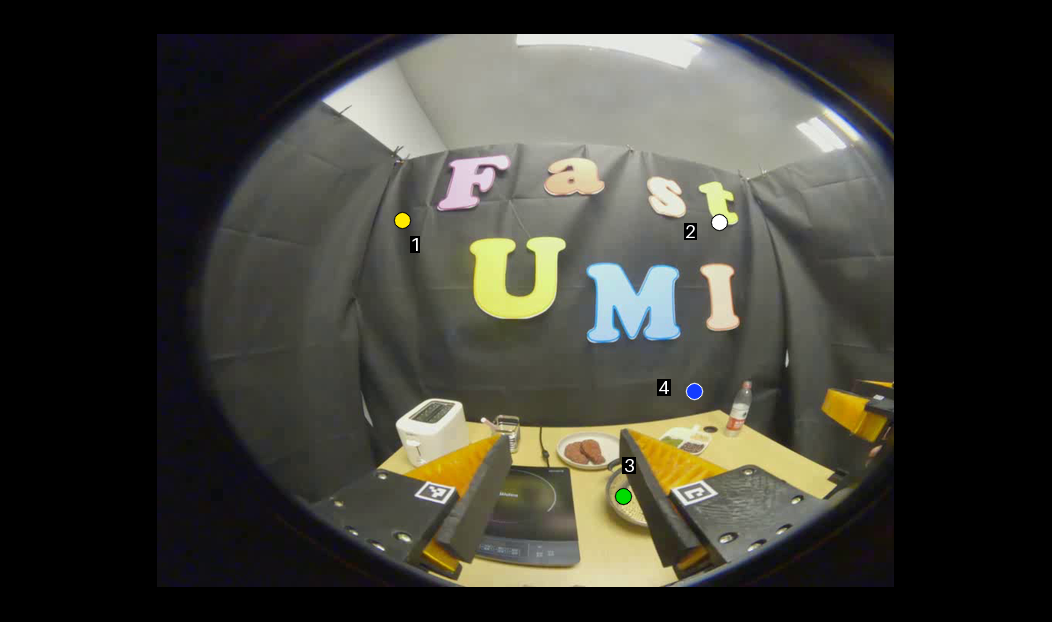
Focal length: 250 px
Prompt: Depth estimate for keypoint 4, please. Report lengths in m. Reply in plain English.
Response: The z-distance from the camera to keypoint 4 is 0.817 meters.

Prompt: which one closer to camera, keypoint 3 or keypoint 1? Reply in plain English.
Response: Out of keypoint 3 and keypoint 1, closest to the camera is keypoint 3.

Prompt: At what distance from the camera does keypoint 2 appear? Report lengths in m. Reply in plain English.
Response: Keypoint 2 appears at a camera distance of 0.826 meters.

